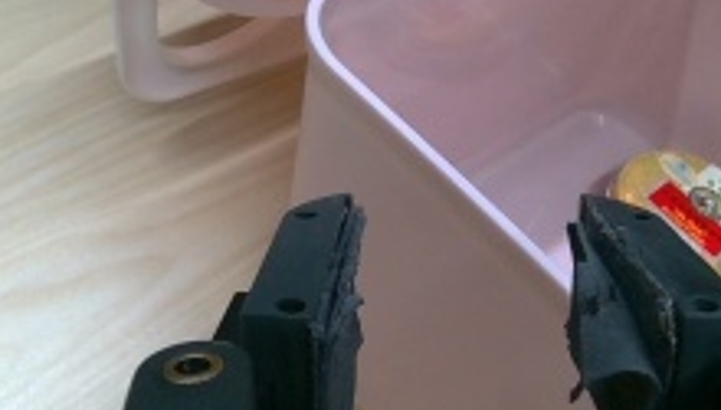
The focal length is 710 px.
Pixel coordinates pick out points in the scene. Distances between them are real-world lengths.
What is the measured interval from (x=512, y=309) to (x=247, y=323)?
0.278ft

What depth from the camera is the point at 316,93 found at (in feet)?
0.55

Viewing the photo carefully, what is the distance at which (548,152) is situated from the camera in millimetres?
329

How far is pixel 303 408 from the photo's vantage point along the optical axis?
76mm

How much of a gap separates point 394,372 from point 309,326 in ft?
0.43

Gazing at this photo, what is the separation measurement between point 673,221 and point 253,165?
17.3cm

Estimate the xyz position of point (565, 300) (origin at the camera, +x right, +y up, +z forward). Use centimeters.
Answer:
(3.6, -1.7, 12.4)

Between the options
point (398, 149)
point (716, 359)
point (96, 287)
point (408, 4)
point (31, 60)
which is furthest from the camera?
point (31, 60)

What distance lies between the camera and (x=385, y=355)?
201 mm

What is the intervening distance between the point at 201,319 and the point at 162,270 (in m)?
0.02

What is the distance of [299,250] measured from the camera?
0.09 m

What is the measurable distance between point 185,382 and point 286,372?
0.01 meters

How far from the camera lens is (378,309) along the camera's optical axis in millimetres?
191

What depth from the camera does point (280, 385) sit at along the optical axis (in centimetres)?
7.5

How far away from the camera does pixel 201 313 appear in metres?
0.25

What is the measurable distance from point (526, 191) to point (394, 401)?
0.445ft

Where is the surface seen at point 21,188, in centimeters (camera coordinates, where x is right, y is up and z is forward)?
(-12.4, 0.6, 27.0)

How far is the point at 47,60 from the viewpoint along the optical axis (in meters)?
0.31

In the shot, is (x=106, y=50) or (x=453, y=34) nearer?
(x=453, y=34)

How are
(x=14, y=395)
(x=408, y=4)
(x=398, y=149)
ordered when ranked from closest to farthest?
1. (x=398, y=149)
2. (x=408, y=4)
3. (x=14, y=395)

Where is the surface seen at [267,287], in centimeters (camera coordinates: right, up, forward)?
(-1.0, -0.9, 8.1)

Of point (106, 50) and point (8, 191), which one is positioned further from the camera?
point (106, 50)
